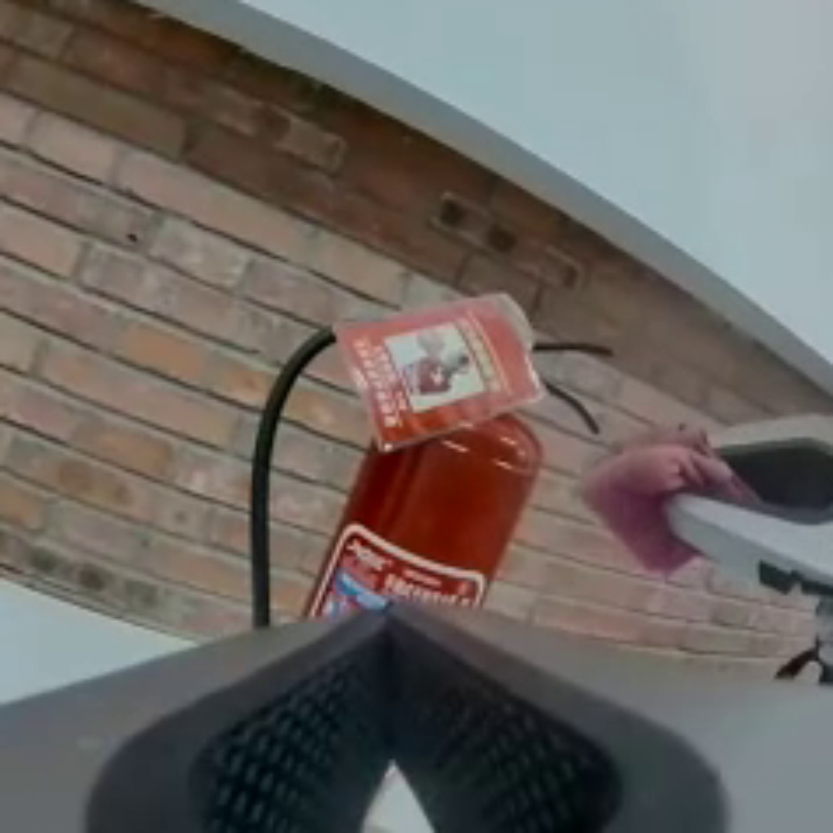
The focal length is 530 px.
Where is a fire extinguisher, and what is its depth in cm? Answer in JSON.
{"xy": [428, 519], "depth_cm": 34.6}
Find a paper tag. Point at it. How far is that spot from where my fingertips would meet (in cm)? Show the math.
Where the fingertips would meet: pixel (417, 591), depth ≈ 11.0 cm
Paper tag: pixel (435, 372), depth ≈ 35.4 cm
Ahead = object depth - fingertip depth = 35.4 - 11.0 = 24.4 cm
Right of the fingertips ≈ 2.9 cm
Down from the fingertips ≈ -3.7 cm
Total distance = sqrt(ahead^2 + right^2 + down^2) = sqrt(24.4^2 + 2.9^2 + (-3.7)^2) = 24.8 cm
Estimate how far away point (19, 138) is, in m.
0.523
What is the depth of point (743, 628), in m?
0.889
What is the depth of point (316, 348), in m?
0.401
